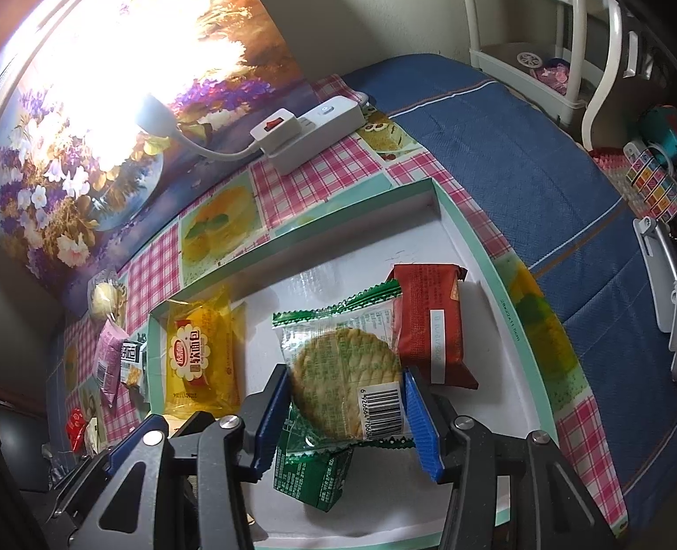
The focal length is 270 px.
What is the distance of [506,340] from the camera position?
14.6cm

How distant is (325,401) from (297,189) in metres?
0.211

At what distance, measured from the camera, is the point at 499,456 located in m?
0.058

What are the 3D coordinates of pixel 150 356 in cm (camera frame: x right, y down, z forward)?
(-18.4, 7.4, 20.8)

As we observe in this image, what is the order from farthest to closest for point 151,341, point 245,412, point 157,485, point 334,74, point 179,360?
1. point 334,74
2. point 151,341
3. point 179,360
4. point 245,412
5. point 157,485

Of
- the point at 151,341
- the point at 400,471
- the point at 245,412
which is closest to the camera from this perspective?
the point at 245,412

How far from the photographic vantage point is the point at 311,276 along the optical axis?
0.212 metres

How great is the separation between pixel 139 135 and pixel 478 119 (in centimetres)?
39.6

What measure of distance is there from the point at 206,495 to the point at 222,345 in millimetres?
154

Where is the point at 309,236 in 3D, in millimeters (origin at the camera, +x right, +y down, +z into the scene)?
(-22, -30, 204)

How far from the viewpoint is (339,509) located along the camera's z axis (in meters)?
0.133

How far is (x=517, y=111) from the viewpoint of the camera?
0.223 m

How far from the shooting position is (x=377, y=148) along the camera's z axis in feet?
0.830

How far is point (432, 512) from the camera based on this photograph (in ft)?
0.379

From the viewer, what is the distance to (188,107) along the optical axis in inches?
9.35

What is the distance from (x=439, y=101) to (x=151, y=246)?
0.430 metres

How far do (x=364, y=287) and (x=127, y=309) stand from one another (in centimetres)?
33.5

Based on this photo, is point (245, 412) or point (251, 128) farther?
point (251, 128)

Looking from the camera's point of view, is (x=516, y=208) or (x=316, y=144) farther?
(x=316, y=144)

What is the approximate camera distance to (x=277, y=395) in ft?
0.304

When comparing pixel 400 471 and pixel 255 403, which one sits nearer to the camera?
pixel 255 403

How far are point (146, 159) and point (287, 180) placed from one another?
7.72 inches

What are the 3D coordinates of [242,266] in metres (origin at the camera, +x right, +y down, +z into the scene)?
(-0.079, -0.008, 0.213)
